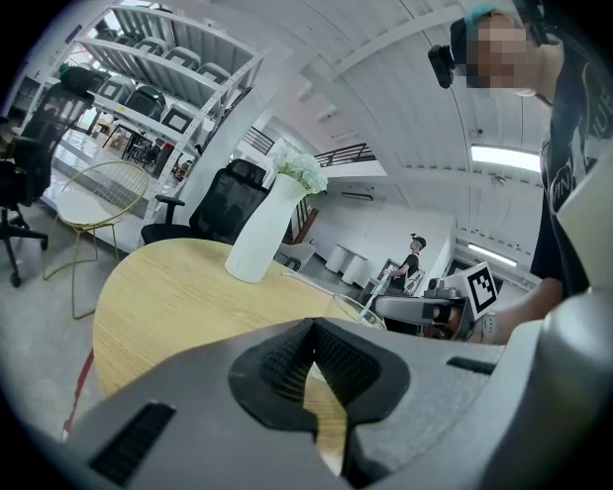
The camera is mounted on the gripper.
Operator: So is point x=442, y=222 further from the camera than 1m, would you say? Yes or no?
Robot: Yes.
Operator: How far is point x=382, y=137 from point x=290, y=137, in metres? Number only.
Robot: 6.06
Operator: Could you work out the distance between point x=442, y=222 and point x=417, y=137, in metres? Number only.
Robot: 1.99
Operator: I'd like the distance from the camera to point x=441, y=263. [metres] Number only.
Robot: 2.78
